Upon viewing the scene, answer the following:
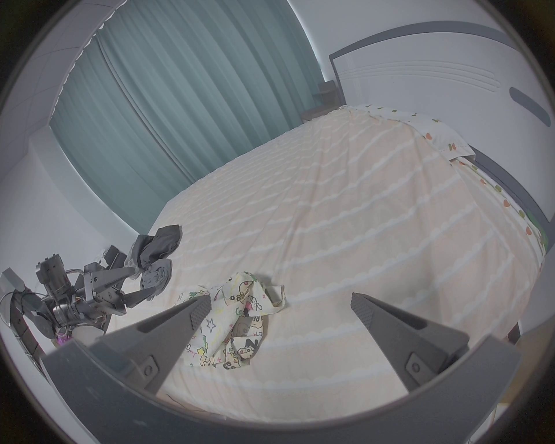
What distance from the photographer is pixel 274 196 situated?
542 mm

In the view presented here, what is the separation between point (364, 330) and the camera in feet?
0.610

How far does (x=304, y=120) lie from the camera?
1.341m

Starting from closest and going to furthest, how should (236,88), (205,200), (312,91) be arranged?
1. (205,200)
2. (236,88)
3. (312,91)

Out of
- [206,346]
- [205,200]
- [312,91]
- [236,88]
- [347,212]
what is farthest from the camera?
[312,91]

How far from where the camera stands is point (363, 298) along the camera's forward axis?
7.6 centimetres

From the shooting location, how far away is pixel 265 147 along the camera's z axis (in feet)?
3.439

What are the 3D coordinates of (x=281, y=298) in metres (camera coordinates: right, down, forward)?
(0.008, 0.154, 0.282)

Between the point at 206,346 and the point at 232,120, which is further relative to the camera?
the point at 232,120

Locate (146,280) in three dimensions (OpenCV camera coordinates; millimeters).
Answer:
(-552, 245, 479)

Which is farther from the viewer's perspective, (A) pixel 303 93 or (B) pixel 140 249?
(A) pixel 303 93

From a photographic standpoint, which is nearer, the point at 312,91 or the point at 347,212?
the point at 347,212

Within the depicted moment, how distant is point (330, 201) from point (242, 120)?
136.1 centimetres

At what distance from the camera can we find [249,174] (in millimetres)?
814

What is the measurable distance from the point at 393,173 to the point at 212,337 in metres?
0.553

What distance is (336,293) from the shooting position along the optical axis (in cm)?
24.9

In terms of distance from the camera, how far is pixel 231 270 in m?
0.395

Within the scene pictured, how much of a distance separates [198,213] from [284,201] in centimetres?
54.8

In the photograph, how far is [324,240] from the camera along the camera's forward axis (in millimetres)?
331

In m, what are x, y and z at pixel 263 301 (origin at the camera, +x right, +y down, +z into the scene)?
(-0.026, 0.149, 0.261)

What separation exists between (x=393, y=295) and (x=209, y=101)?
68.73 inches

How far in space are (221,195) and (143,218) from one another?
85.57 inches

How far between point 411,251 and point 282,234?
29.8cm
